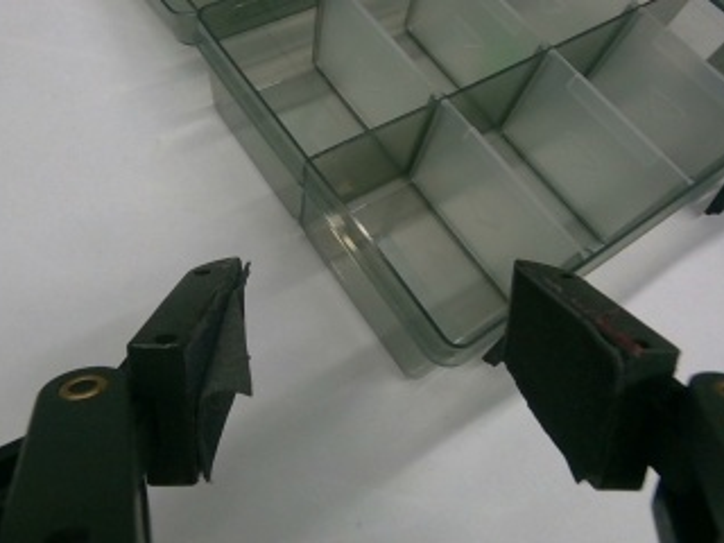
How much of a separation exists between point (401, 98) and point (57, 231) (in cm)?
12.2

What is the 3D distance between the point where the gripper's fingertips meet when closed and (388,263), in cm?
1.4

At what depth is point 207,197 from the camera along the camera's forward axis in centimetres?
16.9

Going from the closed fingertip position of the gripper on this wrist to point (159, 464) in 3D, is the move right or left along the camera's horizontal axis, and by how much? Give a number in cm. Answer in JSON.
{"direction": "left", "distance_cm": 3.2}

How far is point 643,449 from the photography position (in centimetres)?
7.3

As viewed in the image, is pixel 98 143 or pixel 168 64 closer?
pixel 98 143

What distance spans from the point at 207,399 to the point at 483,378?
0.10 metres

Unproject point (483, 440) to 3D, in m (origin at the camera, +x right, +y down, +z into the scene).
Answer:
(0.037, 0.051, 0.152)

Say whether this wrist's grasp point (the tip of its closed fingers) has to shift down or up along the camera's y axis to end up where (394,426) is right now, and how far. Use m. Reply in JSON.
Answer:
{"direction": "down", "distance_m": 0.039}

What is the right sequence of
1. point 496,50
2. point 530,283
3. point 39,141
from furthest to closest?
point 496,50, point 39,141, point 530,283

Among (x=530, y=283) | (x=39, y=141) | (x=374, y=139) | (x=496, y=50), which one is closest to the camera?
(x=530, y=283)

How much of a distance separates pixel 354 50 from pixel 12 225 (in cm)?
13.0

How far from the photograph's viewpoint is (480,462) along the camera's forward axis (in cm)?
14.9

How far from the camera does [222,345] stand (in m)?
0.08

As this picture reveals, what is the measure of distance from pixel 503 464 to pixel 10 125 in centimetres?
20.1

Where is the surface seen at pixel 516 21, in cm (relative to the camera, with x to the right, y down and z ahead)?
(5.3, -8.7, 17.3)

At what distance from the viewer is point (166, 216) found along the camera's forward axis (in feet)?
0.53

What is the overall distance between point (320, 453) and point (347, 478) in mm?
10

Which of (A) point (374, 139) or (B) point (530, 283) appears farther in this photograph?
(A) point (374, 139)

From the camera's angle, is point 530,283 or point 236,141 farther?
point 236,141

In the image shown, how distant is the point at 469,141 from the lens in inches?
5.88

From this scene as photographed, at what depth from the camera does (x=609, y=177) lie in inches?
6.83

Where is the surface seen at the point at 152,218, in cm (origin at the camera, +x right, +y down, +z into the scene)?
(-7.1, -1.8, 16.2)

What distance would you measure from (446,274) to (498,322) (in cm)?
5.1

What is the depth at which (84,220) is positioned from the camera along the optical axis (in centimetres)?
15.7

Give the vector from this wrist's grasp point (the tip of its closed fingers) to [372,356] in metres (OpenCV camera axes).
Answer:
(0.001, 0.019, 0.043)

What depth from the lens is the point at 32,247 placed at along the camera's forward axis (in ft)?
0.49
